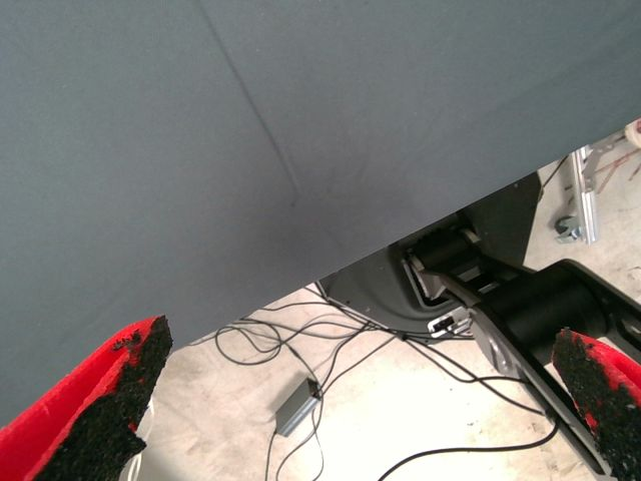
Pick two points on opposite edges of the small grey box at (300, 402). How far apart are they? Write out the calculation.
Physical size ≈ 26.7 cm
Edge pixels: (276, 429), (317, 384)
Size in the image = sqrt((317 - 276)^2 + (429 - 384)^2) = 61 px
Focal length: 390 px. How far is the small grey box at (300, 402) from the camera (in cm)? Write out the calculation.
Distance from the camera = focal length * physical size / size in the image = 390 * 26.7 / 61 = 170.7 cm
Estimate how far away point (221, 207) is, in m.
0.287
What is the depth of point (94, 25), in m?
0.228
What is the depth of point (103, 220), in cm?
27.5
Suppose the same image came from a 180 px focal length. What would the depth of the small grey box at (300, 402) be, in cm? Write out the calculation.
Distance from the camera = focal length * physical size / size in the image = 180 * 26.7 / 61 = 78.8 cm
